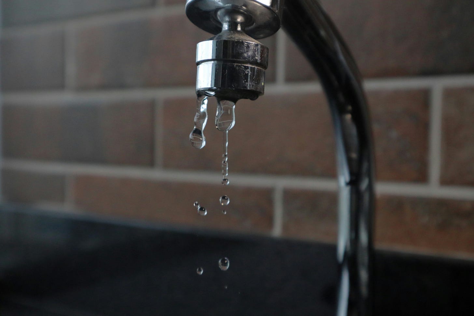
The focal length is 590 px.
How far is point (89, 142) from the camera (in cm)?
58.5
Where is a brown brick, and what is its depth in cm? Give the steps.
Location: (302, 136)
Edges: (165, 140), (427, 132)
Size in the image = sqrt((427 - 165)^2 + (140 - 132)^2) = 262 px
Physical size ≈ 21.5 cm
Depth = focal length * physical size / size in the image = 590 * 21.5 / 262 = 48.4 cm
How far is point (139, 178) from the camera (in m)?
0.56
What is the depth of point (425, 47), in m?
0.44
